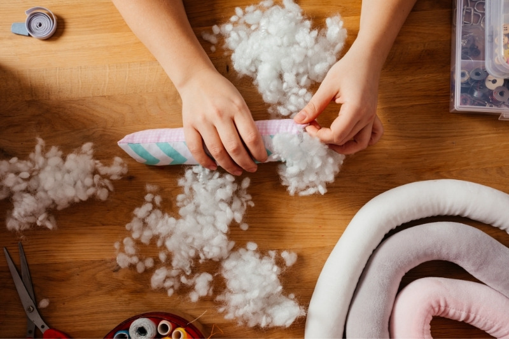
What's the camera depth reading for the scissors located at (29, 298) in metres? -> 0.75
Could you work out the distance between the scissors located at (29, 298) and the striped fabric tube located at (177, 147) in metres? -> 0.29
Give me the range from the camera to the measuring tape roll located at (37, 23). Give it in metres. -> 0.77
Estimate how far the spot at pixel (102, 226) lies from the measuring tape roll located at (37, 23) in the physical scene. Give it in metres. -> 0.30
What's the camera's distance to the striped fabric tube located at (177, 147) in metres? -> 0.72
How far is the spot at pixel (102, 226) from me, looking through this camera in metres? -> 0.76
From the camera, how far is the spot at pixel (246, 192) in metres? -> 0.76
